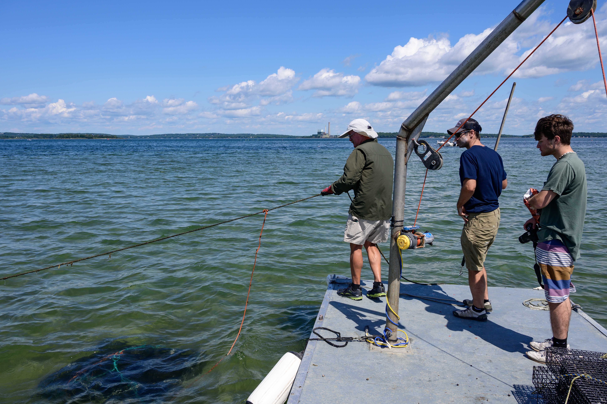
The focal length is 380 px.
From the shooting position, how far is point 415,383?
10.1 feet

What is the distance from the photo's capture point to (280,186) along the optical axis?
19000 millimetres

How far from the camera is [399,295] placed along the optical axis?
377 centimetres

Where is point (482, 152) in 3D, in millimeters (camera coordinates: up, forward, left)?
(500, 3884, -1828)

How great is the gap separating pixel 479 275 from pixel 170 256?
6.48m

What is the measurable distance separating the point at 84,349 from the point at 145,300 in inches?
54.2

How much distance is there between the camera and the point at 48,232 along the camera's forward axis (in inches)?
403

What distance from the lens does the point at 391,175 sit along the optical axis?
4.66 meters

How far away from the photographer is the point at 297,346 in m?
5.08

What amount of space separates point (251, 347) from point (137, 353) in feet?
4.80

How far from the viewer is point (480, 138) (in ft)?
13.9

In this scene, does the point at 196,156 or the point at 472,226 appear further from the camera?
the point at 196,156

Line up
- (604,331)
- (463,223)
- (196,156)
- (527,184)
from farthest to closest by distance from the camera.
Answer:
(196,156) → (527,184) → (463,223) → (604,331)

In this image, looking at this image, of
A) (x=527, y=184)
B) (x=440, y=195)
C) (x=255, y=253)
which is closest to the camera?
(x=255, y=253)

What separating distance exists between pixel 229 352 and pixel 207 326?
821 mm

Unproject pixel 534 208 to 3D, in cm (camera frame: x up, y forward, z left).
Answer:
(-6, 331, -201)

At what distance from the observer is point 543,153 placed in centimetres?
354

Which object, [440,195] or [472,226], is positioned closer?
[472,226]

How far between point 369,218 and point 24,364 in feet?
15.3

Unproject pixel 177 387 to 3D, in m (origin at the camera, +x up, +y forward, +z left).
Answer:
(-2.11, 4.33, 1.43)

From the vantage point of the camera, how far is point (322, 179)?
22703mm

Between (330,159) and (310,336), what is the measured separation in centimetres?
4144
